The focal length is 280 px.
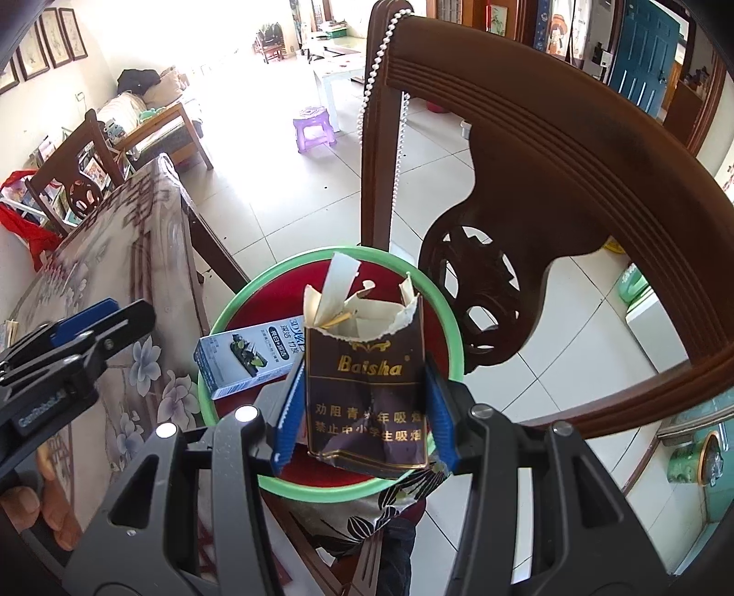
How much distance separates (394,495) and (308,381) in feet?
1.264

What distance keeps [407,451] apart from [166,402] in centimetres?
23.6

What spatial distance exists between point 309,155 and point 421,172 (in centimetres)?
70.0

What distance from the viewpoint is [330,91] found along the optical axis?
58.15 inches

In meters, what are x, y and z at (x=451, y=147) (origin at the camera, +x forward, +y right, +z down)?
(1.543, 0.540, -0.865)

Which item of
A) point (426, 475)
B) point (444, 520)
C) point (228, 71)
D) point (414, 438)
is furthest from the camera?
point (228, 71)

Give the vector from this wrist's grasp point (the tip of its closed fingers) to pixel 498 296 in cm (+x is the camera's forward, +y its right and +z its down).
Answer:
(11.7, 12.6, -2.8)

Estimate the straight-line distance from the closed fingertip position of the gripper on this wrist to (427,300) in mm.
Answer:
139

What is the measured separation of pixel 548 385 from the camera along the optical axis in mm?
840

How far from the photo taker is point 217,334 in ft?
0.718

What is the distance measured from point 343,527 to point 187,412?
0.323 meters

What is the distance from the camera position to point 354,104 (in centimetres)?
195.9

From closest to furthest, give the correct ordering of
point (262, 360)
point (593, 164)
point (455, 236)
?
1. point (593, 164)
2. point (262, 360)
3. point (455, 236)

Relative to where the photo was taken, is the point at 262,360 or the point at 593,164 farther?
the point at 262,360

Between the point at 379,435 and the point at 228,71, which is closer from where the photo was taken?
the point at 379,435

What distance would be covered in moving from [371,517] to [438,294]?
373 mm

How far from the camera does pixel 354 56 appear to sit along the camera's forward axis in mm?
1577

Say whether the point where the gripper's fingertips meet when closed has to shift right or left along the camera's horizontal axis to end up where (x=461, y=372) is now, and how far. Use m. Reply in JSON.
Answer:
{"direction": "right", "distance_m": 0.079}

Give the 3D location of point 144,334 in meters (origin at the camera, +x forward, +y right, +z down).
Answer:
(0.119, -0.121, 0.026)

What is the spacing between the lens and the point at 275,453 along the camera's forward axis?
63 mm

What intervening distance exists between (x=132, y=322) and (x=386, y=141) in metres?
0.295

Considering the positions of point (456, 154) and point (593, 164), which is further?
point (456, 154)

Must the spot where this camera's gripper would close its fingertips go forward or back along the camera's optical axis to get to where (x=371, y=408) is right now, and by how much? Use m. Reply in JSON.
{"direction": "back", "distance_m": 0.033}

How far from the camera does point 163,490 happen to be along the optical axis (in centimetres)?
3.9

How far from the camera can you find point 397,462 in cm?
8.9

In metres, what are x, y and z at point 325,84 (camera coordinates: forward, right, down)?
(1.422, -0.240, -1.265)

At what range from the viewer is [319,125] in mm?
1584
